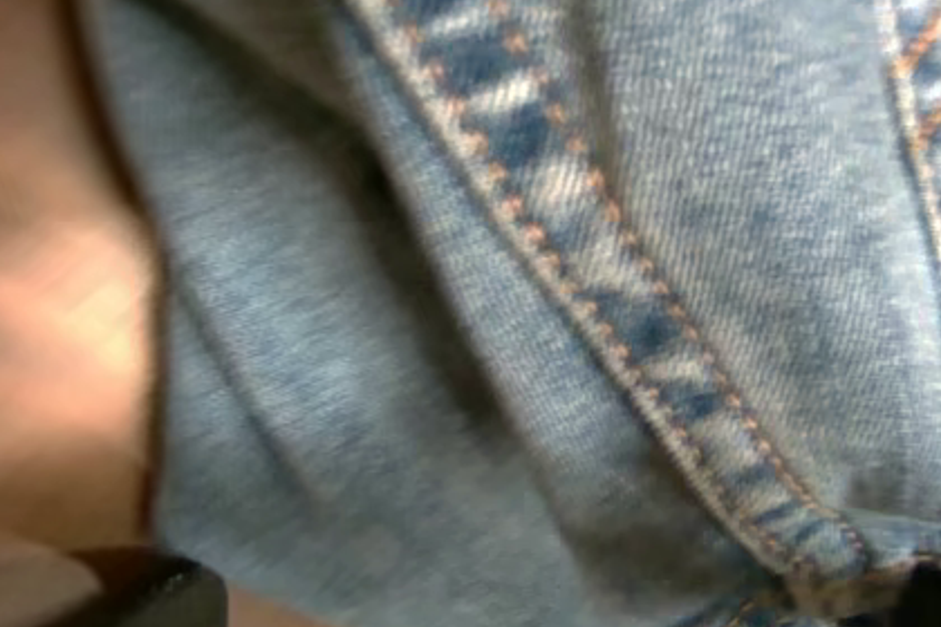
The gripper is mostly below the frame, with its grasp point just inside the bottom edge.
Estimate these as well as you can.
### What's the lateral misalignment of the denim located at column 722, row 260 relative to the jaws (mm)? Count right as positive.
+21

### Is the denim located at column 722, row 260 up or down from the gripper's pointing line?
up

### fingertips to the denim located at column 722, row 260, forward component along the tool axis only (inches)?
0.6

